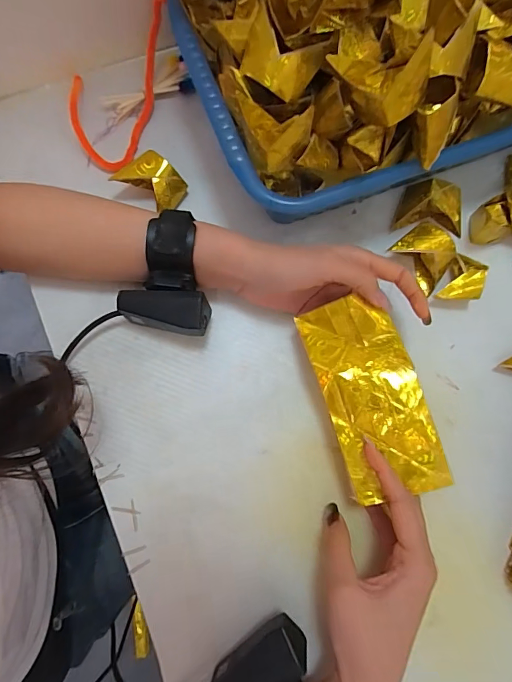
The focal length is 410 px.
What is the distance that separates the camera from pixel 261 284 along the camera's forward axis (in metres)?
0.312

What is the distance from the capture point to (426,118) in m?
0.265

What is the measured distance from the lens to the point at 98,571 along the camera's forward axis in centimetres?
48.5

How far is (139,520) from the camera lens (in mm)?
326

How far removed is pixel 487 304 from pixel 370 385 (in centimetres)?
15.9

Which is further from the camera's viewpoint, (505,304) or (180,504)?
(505,304)

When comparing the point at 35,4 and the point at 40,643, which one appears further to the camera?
the point at 40,643

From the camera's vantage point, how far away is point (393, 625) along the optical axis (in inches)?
9.99

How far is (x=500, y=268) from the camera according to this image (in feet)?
1.231

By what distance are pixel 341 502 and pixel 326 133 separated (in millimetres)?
288

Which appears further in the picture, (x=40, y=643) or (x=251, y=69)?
(x=40, y=643)

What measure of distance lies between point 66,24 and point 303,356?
1.211ft

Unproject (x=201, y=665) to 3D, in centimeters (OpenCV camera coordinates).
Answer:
(-4.0, 24.0, 30.6)

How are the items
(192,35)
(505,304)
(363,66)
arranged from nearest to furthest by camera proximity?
(363,66), (192,35), (505,304)

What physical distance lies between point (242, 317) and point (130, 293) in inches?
3.80

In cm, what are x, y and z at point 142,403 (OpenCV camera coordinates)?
(-9.6, 5.2, 34.4)

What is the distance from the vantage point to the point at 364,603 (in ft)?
0.850

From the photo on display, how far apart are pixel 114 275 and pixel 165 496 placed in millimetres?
186

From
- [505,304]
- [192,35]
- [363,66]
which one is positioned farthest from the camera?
[505,304]

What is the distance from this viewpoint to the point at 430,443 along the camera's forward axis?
0.286 metres

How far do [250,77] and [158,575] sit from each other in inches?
14.87

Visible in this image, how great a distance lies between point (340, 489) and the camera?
331 millimetres

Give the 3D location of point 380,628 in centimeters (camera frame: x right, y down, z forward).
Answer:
(7.7, 17.7, 25.3)
